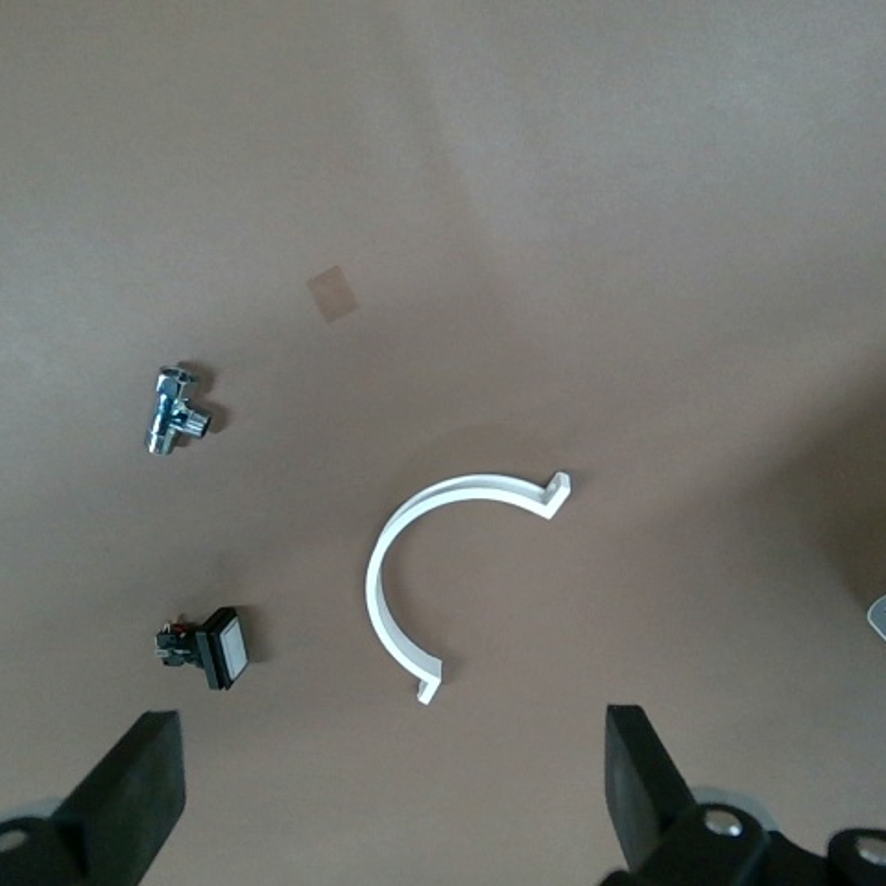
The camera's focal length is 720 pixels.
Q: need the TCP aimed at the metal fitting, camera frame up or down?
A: Up
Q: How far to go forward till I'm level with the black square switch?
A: 32.7cm
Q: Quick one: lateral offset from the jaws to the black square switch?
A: 15.3cm left
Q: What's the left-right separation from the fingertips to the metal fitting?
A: 16.4cm left
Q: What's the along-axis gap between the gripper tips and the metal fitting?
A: 30.6cm
